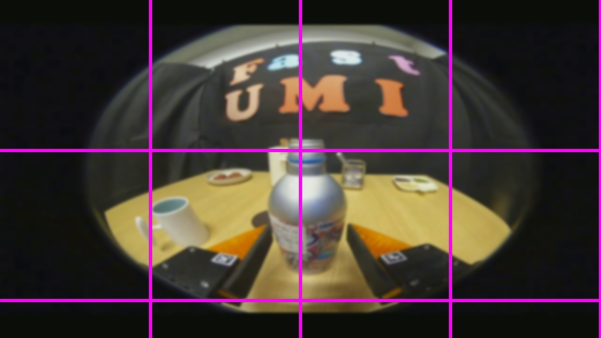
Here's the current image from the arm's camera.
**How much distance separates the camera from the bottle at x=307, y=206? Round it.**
11 cm

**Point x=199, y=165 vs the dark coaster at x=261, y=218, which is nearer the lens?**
the dark coaster at x=261, y=218

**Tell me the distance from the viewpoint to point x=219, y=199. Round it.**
41 cm

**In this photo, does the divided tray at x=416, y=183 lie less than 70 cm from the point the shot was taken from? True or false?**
true

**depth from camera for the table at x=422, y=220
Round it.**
26 cm

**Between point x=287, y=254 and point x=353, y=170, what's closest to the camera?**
point x=287, y=254

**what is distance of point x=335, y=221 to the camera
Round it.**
12 cm

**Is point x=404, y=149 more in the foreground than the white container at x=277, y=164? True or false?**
false

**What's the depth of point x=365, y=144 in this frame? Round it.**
77 cm

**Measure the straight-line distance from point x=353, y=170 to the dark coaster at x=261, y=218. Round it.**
36 cm

